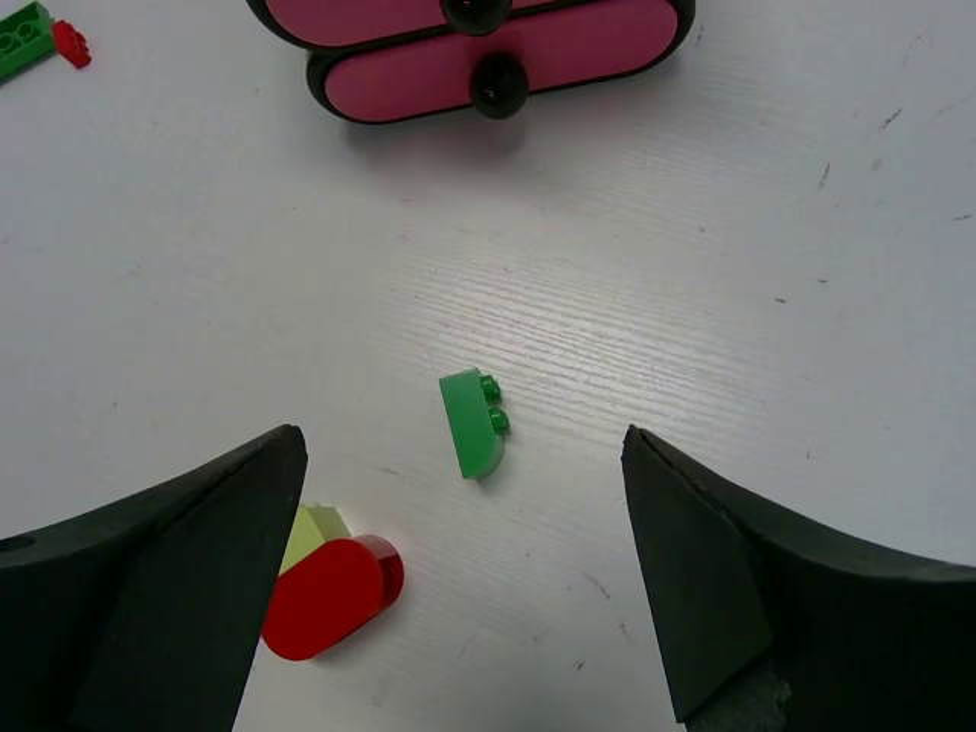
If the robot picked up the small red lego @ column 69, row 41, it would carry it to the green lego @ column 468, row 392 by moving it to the right in the frame.
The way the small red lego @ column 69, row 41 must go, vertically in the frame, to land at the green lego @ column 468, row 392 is down.
